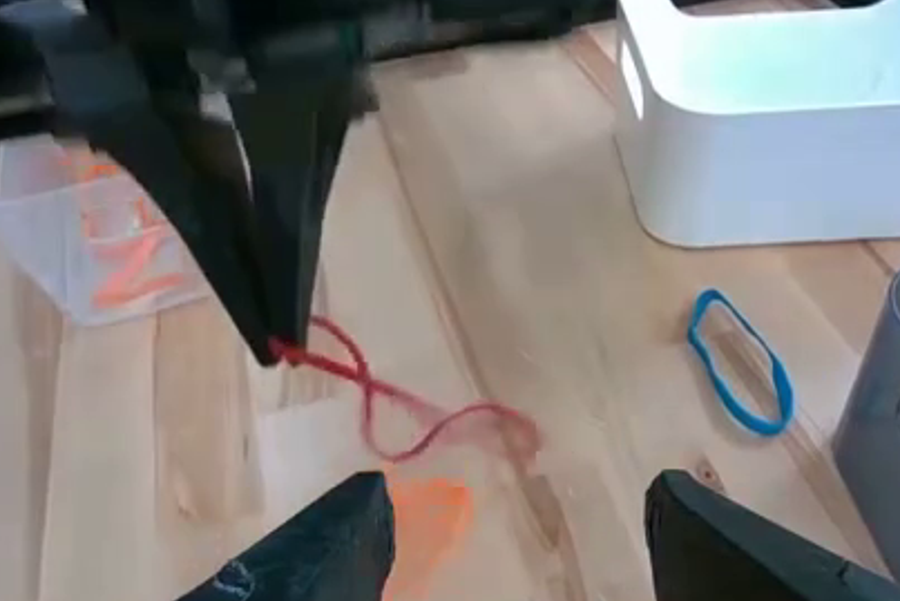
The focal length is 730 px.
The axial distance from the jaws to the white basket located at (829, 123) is 23.4 centimetres.
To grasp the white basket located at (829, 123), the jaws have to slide right.
